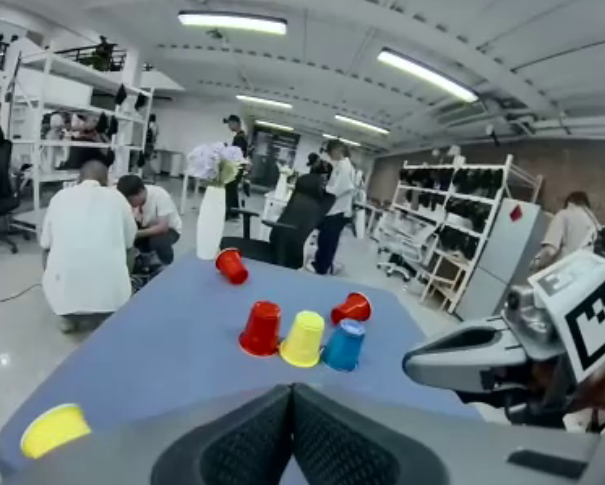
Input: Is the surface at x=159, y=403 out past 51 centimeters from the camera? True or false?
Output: false
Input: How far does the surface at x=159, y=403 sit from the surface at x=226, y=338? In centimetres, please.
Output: 17 centimeters
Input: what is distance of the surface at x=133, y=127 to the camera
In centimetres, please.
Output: 334 centimeters
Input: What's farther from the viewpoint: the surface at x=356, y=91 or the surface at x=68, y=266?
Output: the surface at x=356, y=91
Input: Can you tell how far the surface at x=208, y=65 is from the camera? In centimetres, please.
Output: 408 centimeters
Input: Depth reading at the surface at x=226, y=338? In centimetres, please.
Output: 40 centimeters
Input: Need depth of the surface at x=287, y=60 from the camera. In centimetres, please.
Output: 362 centimeters
